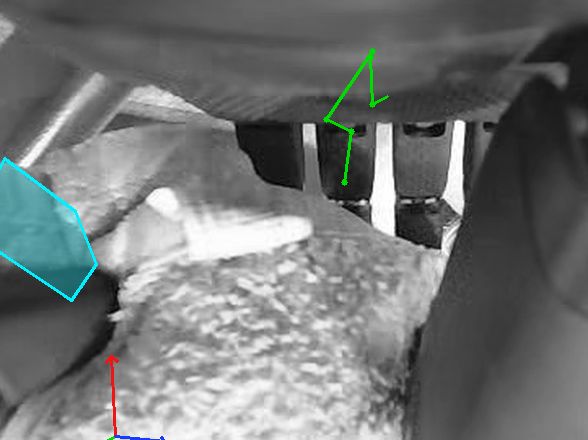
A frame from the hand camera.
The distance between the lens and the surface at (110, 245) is 11.7 cm.
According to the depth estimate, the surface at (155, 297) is 10.9 cm from the camera.
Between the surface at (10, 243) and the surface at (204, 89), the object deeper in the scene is the surface at (10, 243).
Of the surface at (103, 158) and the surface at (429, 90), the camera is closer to the surface at (429, 90).
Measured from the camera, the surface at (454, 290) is 7.0 cm away.
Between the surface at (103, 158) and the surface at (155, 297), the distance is 3.7 cm.
